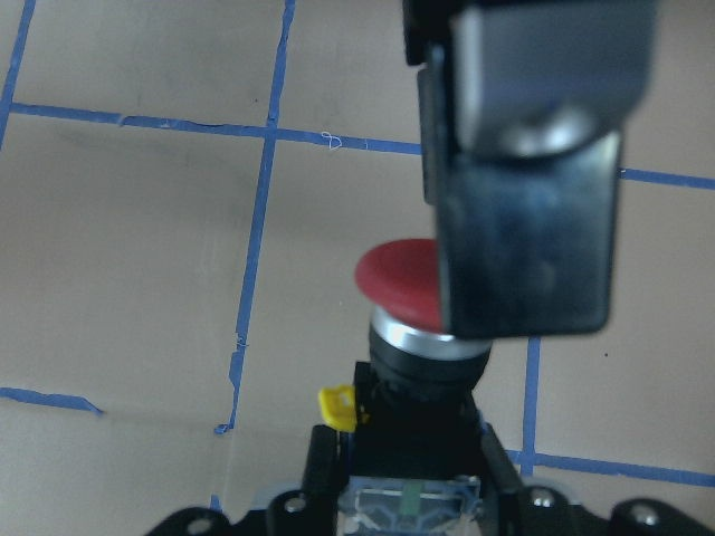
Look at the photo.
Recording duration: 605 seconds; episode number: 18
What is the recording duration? The recording duration is 605 seconds.
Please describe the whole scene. The camera looks down on a plain greyish-tan surface marked into a grid with blue tape. A dark, boxy object fills much of the upper right, with a rounded red part beside it. Dark gripper parts and a small yellow piece show near the bottom.
Tell me the distance from the viewpoint to pixel x=114, y=193. Tell me briefly. It's roughly 445 millimeters from the lens.
Need the closer of the point at x=397, y=280 and pixel x=165, y=423 to the camera. Tell me briefly. That would be the point at x=397, y=280.
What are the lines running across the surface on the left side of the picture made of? Strips of blue tape
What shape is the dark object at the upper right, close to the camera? It is roughly a rectangular box with rounded corners.
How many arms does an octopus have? An octopus has eight arms.
